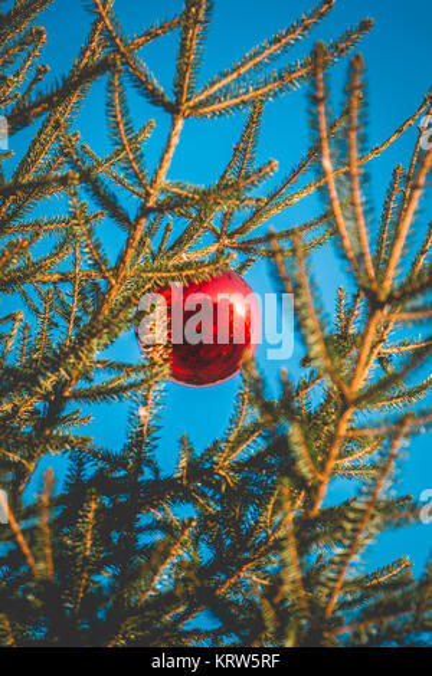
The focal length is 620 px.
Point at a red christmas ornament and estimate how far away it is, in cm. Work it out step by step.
Position in the image: (209, 328)
Edge pixels: (185, 384), (235, 273)
Size in pixels = sqrt((235 - 185)^2 + (384 - 273)^2) = 122 px
Physical size: about 7.8 cm
Depth = focal length * physical size / size in pixels = 620 * 7.8 / 122 = 39.6 cm
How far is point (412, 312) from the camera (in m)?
0.292
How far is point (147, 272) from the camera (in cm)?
35.3
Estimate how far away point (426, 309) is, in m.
0.288
